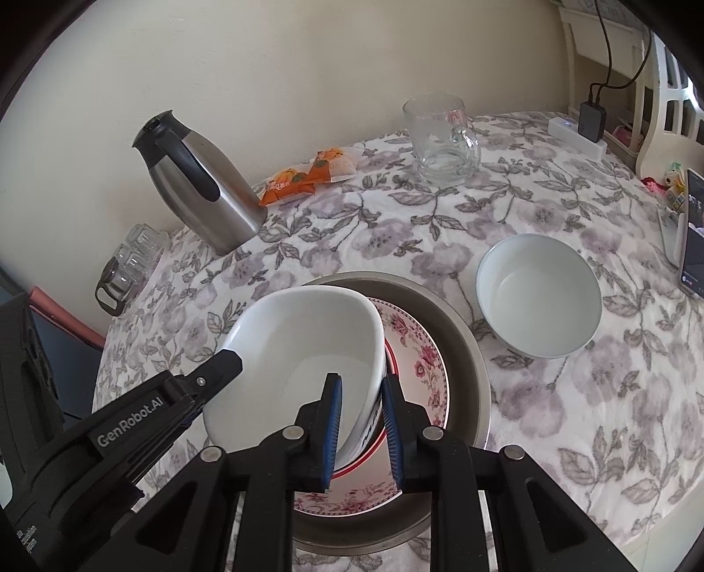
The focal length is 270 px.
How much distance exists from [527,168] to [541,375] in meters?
0.291

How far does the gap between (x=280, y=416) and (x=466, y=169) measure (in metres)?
0.357

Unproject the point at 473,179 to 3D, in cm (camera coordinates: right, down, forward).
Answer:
(16.2, -18.1, 32.0)

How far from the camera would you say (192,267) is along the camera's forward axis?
464 mm

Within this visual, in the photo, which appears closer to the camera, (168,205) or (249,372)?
(249,372)

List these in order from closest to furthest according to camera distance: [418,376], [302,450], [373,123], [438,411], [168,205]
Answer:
[302,450] < [438,411] < [418,376] < [168,205] < [373,123]

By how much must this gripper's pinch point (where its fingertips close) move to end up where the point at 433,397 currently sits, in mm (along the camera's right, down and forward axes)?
(52, 25, 49)

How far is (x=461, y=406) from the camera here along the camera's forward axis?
15.9 cm

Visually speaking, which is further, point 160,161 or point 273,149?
point 273,149

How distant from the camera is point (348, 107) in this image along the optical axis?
0.428 meters

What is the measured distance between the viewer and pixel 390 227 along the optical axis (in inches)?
12.87

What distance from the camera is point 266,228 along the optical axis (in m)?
0.422

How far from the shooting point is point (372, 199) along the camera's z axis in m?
0.351

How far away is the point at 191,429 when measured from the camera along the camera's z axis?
288mm

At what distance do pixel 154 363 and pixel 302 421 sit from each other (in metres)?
0.451

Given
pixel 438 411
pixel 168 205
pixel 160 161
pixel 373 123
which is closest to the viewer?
pixel 438 411

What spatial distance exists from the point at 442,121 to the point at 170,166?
370 millimetres

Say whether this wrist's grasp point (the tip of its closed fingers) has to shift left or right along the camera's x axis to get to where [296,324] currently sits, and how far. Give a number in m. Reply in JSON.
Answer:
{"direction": "left", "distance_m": 0.040}

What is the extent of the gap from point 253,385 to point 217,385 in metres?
0.033

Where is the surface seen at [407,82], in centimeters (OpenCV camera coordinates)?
(9.8, -44.5, 38.4)

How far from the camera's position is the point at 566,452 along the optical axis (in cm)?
15.0

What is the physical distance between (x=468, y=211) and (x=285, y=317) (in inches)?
10.03

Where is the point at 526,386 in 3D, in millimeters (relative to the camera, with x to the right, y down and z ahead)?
(144, 64, 191)

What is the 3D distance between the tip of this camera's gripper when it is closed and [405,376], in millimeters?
87

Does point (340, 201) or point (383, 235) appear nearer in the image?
point (383, 235)

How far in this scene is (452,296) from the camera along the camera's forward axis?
25.6 cm

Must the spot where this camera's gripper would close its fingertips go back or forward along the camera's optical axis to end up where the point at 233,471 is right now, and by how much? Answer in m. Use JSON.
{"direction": "back", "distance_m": 0.068}
